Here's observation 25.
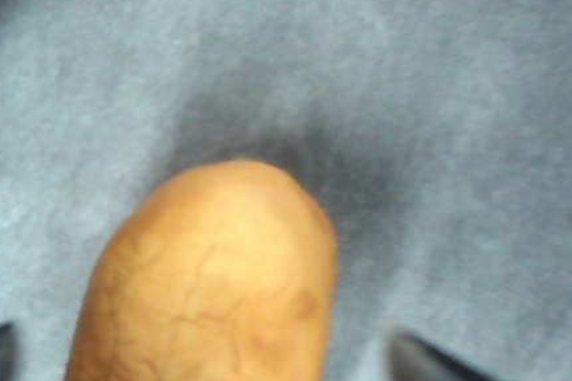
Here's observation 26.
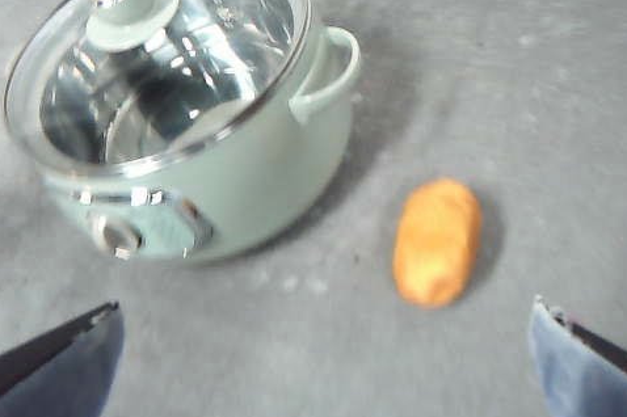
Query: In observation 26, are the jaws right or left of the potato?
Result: Left
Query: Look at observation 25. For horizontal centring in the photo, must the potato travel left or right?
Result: Right
